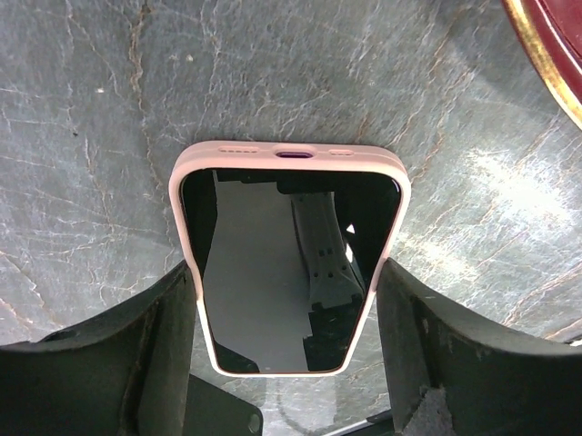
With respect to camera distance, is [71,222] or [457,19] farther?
[71,222]

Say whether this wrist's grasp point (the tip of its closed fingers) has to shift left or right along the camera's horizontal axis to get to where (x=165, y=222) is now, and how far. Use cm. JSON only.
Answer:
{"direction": "left", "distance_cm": 4.9}

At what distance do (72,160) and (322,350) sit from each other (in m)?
0.136

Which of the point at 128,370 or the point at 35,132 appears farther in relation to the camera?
the point at 35,132

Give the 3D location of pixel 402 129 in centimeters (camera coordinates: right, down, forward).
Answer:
(3.2, -2.7, 10.7)

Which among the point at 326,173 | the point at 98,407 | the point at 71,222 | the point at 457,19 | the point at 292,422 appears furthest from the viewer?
the point at 292,422

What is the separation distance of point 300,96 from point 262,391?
0.749 feet

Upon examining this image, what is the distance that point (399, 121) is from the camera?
10.5 centimetres

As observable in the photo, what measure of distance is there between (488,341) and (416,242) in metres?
0.080

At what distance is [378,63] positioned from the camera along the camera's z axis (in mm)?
93

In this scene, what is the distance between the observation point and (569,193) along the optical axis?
12.2 centimetres

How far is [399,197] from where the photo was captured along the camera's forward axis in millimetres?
114

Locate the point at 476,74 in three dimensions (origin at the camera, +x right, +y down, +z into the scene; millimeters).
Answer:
(48, -39, 95)

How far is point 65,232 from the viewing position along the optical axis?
14.4cm

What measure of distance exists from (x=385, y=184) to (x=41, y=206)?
0.415 feet

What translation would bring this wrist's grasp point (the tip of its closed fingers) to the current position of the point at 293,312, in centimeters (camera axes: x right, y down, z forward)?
(0.0, 2.2, 0.6)

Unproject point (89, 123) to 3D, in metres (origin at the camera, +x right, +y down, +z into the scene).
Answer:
(-0.063, -0.029, 0.108)

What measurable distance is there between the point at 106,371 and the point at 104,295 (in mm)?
129

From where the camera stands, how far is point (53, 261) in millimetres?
157

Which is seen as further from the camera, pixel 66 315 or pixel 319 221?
pixel 66 315

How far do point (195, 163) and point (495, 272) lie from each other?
0.434ft

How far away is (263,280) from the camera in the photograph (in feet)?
0.464

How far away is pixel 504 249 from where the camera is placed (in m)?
0.144

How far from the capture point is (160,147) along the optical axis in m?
0.114

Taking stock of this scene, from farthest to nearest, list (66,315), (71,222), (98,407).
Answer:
(66,315) → (71,222) → (98,407)

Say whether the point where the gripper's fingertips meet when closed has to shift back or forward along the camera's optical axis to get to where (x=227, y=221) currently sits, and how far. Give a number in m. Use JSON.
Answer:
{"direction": "back", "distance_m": 0.029}

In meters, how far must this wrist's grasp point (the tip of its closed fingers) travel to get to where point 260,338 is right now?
0.046
